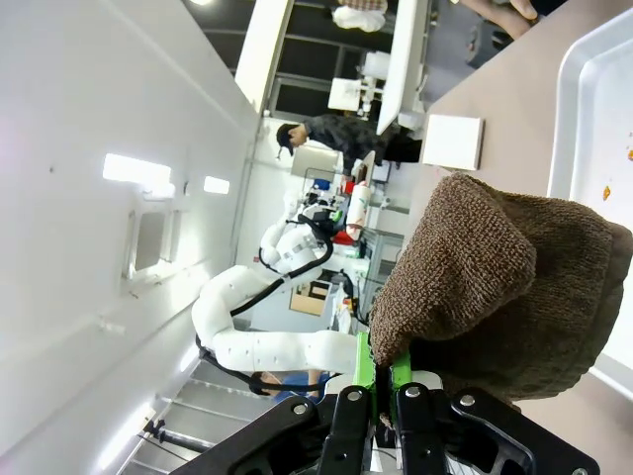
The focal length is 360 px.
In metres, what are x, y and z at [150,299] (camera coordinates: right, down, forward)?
(-1.529, 0.488, 3.203)

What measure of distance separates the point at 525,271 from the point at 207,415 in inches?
167.11

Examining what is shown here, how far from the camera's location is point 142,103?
2.400m

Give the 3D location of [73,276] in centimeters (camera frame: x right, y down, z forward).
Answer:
(-151.8, 18.1, 196.4)

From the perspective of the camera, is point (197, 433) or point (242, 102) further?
point (242, 102)

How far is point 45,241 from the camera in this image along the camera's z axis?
1.633 m

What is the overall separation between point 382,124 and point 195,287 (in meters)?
3.318

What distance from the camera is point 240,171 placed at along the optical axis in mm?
5795

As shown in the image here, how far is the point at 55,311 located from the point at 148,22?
2.087 metres

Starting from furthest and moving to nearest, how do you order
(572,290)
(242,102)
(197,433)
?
(242,102)
(197,433)
(572,290)

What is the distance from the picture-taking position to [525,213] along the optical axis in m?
0.120

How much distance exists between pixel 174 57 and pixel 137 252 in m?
1.719

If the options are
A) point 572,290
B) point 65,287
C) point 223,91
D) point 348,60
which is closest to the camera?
point 572,290

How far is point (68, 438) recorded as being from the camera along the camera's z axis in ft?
6.182

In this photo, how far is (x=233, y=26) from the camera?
17.452 ft

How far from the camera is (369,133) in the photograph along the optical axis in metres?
2.375

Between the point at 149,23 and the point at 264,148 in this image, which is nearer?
the point at 149,23

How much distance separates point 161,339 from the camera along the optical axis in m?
3.557

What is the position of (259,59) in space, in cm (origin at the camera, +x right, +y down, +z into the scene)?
(-90.4, -332.7, 575.4)

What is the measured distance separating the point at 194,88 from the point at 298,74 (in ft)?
11.280

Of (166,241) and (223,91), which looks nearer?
(166,241)

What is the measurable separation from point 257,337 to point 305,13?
621.3 centimetres

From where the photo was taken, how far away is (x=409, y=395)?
9.5cm
